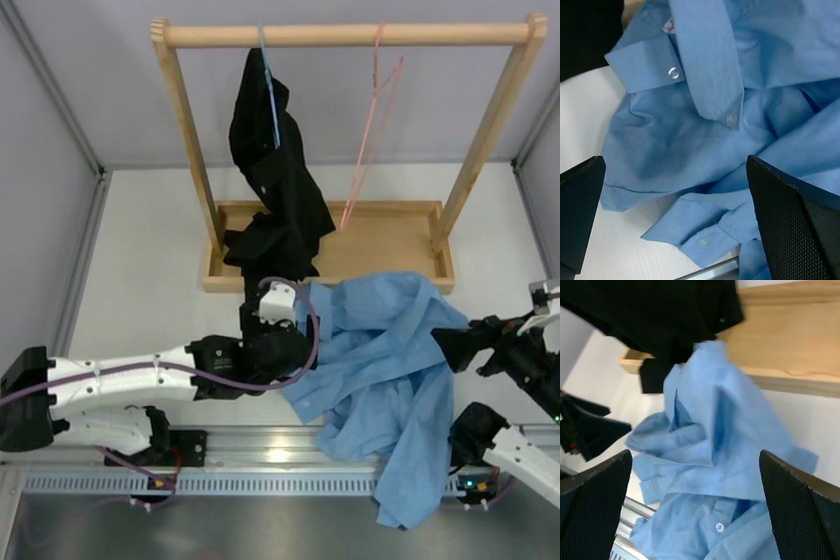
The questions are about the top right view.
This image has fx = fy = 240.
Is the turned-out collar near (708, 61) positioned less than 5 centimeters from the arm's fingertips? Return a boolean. False
